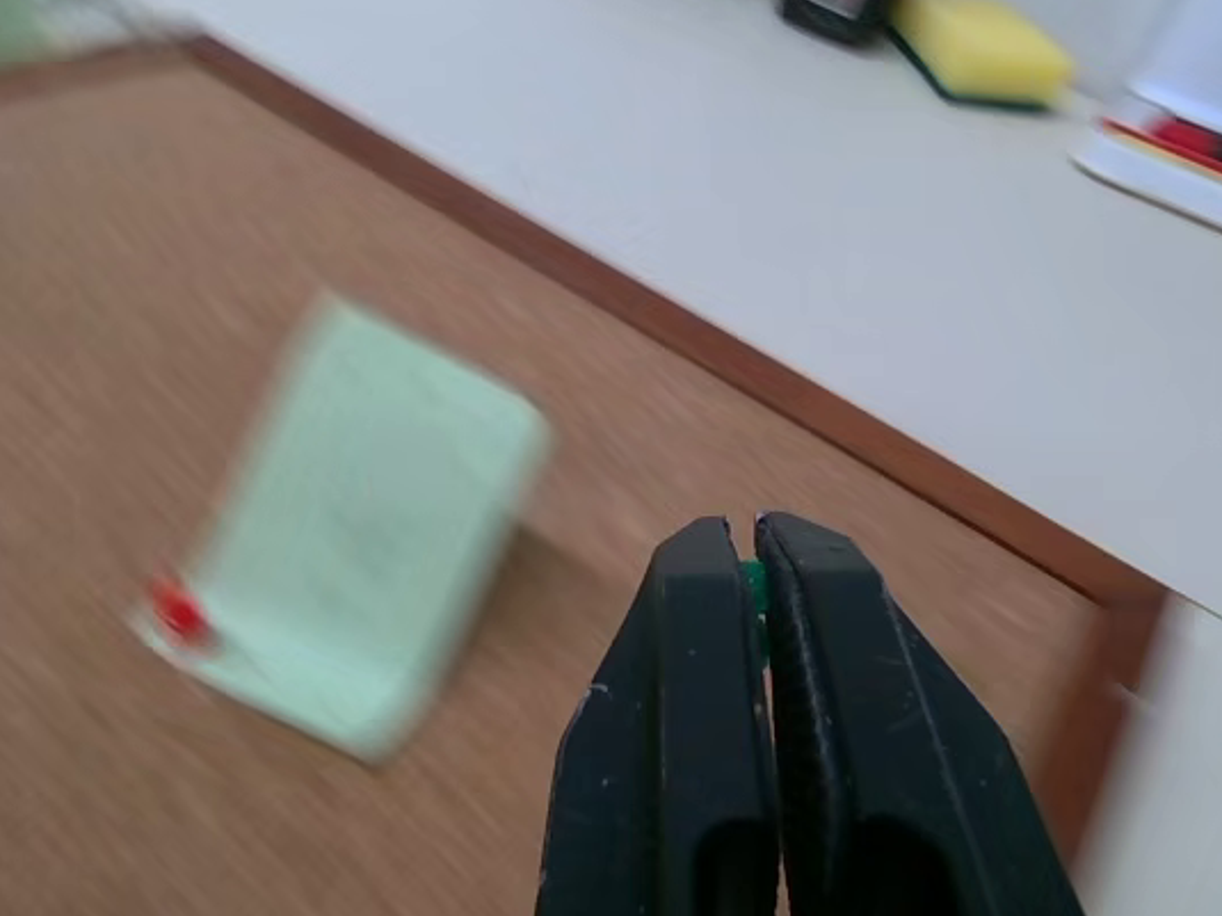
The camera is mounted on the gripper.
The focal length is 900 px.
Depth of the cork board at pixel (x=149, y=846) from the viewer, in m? 0.139
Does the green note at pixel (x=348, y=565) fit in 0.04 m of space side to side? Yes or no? No
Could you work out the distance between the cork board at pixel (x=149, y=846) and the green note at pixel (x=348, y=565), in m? 0.058
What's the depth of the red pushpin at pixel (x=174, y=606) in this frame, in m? 0.168
